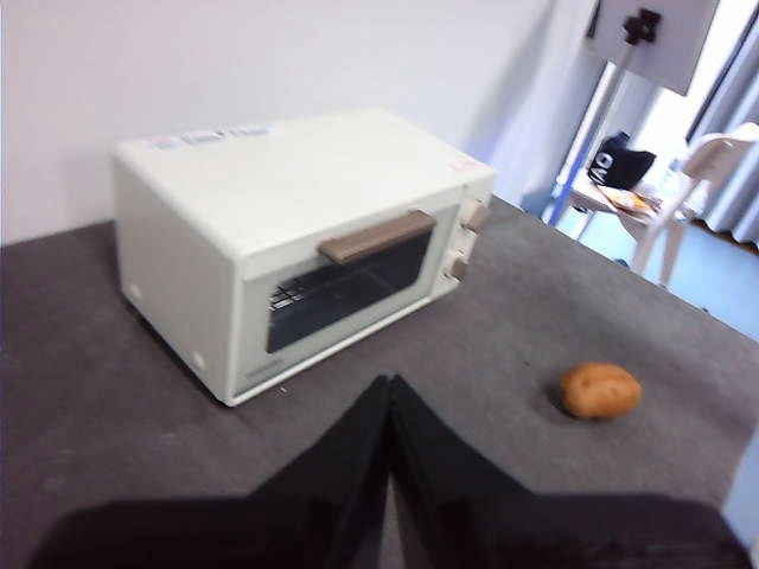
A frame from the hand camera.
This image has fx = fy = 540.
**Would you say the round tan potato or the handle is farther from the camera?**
The round tan potato, it's more distant.

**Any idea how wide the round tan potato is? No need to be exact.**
6 centimeters

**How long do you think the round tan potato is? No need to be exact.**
around 9 centimeters

